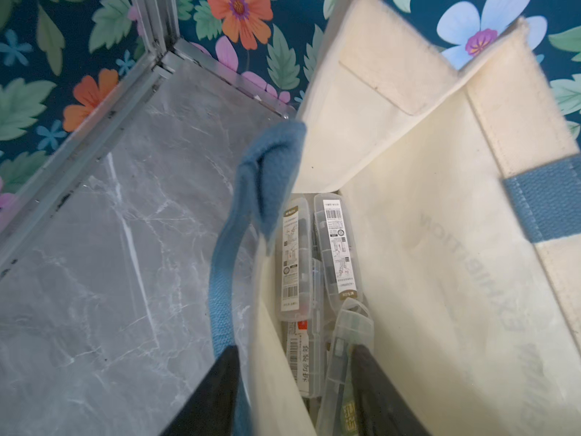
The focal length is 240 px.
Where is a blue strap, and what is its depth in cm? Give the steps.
Position in the image: (561, 197)
Endpoints: (550, 163), (574, 234)
Size in pixels = sqrt((574 - 550)^2 + (234 - 163)^2) = 75 px
Real size ≈ 3.7 cm
Distance = focal length * real size / size in pixels = 240 * 3.7 / 75 = 11.8 cm
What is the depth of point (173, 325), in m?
0.251
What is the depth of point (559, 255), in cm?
13.3
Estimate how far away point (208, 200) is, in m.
0.296
